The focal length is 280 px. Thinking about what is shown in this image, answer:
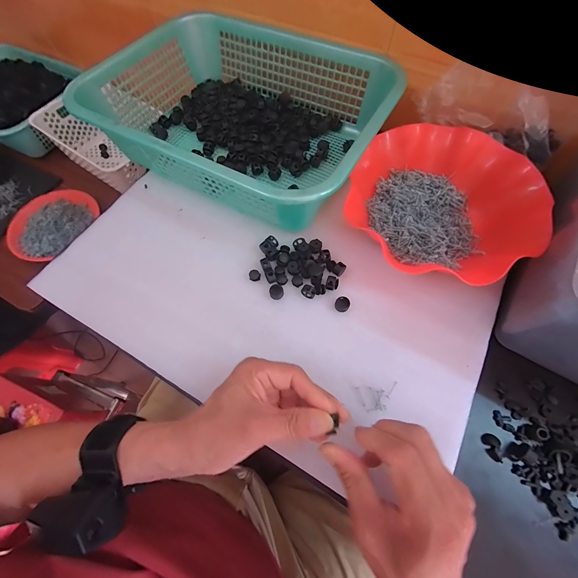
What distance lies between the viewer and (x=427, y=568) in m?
0.17

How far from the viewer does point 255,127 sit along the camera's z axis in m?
0.43

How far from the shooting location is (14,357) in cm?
82.0

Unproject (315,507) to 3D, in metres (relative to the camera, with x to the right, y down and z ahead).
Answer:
(0.036, 0.297, 0.379)

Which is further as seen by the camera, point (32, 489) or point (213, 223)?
point (213, 223)

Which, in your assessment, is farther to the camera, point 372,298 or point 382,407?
point 372,298

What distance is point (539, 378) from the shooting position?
0.30 meters

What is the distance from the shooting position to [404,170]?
389 mm

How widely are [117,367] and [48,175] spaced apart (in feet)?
2.19

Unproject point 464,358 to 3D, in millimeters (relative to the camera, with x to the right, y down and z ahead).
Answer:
(192, 76, 302)

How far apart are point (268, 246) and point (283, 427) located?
21.4 cm

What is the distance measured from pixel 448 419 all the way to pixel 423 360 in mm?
61

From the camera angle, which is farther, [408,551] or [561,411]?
[561,411]

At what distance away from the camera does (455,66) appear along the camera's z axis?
0.34 m

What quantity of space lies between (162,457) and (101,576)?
106 millimetres

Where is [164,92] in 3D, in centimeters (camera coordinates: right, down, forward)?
(-21.0, -33.1, 46.9)

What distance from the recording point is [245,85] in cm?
50.2

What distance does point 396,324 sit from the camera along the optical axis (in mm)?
321

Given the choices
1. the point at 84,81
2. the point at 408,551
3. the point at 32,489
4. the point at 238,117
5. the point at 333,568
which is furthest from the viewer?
the point at 238,117

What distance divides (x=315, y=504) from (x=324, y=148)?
1.679 ft

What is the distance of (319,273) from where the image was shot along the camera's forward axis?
0.33m

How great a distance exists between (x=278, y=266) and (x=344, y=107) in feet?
0.98

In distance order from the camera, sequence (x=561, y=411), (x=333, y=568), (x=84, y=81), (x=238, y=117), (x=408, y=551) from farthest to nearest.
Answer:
(x=238, y=117) → (x=84, y=81) → (x=333, y=568) → (x=561, y=411) → (x=408, y=551)
